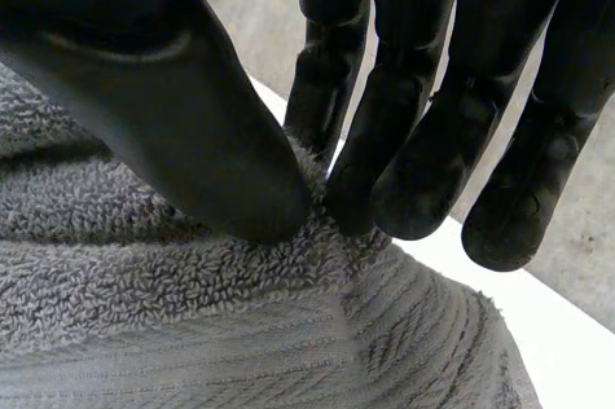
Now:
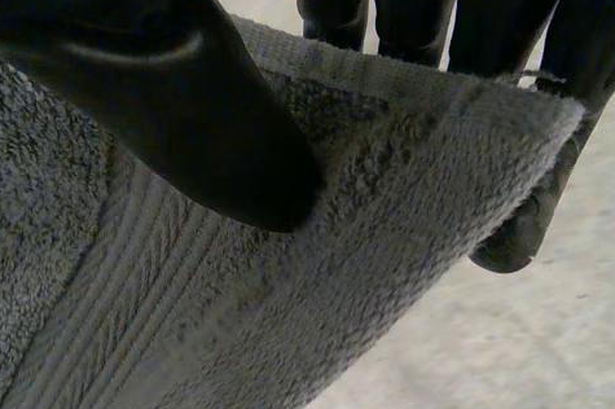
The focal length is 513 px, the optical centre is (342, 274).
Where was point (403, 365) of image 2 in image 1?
out of view
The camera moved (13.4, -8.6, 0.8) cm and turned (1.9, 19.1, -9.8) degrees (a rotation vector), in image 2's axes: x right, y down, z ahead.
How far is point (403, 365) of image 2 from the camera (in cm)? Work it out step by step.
Same point in image 1: out of view, so can't triangulate
Estimated depth ≈ 62.3 cm
